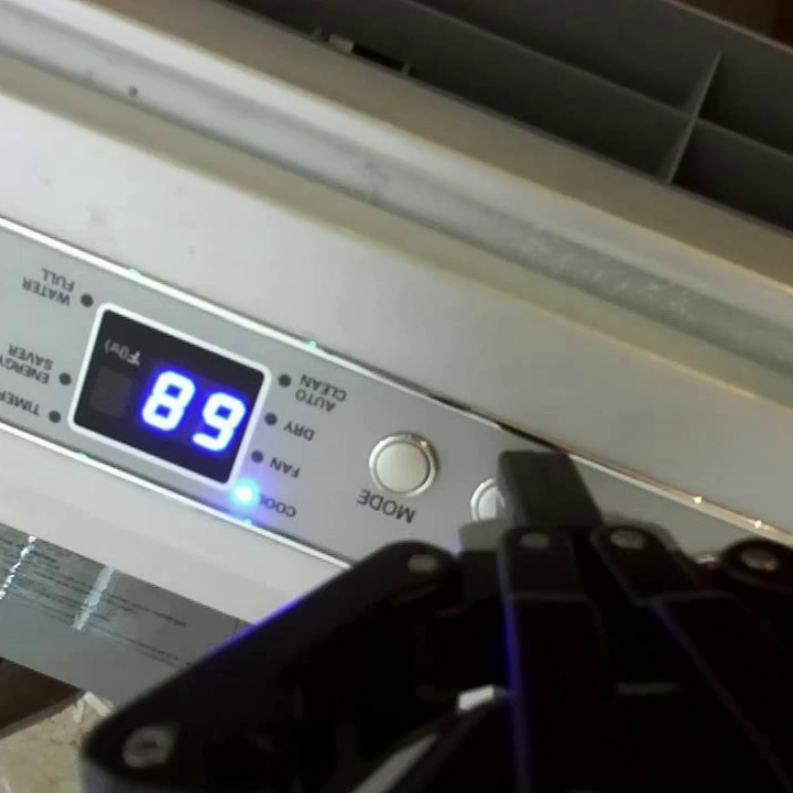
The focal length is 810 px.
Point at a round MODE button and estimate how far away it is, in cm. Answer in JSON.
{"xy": [402, 455], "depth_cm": 18.7}
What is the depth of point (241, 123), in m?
0.19
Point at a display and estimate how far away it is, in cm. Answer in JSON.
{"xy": [166, 389], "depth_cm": 18.9}
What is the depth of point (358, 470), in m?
0.19
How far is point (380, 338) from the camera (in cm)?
18.2
